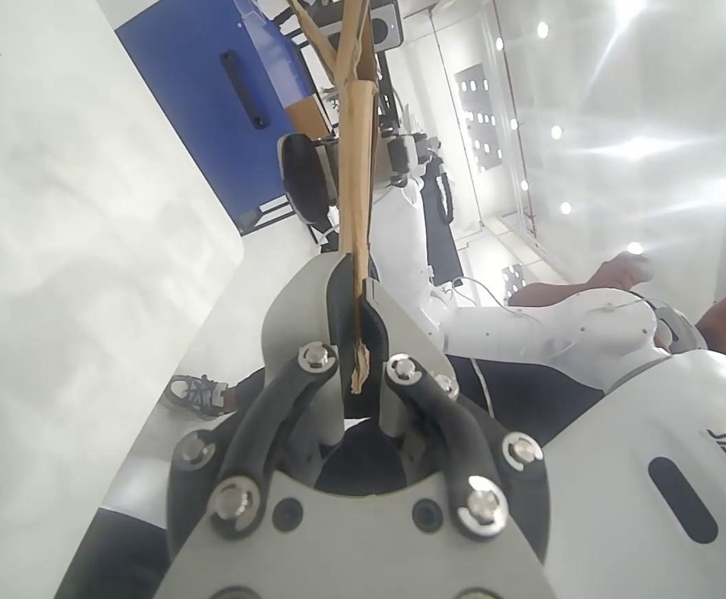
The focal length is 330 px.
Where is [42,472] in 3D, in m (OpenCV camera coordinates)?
(-0.222, 0.120, 0.215)

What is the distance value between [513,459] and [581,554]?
32.4cm

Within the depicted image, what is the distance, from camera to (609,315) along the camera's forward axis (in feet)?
1.437

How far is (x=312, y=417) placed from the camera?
0.281 feet

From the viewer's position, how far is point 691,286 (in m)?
4.780

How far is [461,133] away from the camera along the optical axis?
6.889 meters

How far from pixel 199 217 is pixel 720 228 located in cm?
634.3

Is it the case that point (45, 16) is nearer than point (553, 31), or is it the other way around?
point (45, 16)

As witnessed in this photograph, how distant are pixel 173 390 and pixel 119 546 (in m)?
0.672

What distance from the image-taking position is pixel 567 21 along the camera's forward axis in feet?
16.480

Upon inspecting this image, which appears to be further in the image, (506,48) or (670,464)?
(506,48)

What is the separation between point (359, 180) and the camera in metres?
0.123

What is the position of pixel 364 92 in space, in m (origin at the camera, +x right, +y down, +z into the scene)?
(0.000, -0.074, 0.114)

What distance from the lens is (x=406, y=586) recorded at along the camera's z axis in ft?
0.168

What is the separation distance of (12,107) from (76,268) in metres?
0.159

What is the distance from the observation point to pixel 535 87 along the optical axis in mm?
6125

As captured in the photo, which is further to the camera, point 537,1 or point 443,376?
point 537,1

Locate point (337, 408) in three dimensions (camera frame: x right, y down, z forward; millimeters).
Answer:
(-7, 31, 95)

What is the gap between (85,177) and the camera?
0.324 m

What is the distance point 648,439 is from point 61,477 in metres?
0.487

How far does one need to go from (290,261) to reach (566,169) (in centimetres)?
616.1

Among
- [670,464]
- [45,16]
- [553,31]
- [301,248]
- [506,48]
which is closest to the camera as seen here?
[670,464]

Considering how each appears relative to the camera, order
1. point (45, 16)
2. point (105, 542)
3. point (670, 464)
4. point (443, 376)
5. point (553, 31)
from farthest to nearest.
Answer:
point (553, 31) → point (105, 542) → point (45, 16) → point (670, 464) → point (443, 376)
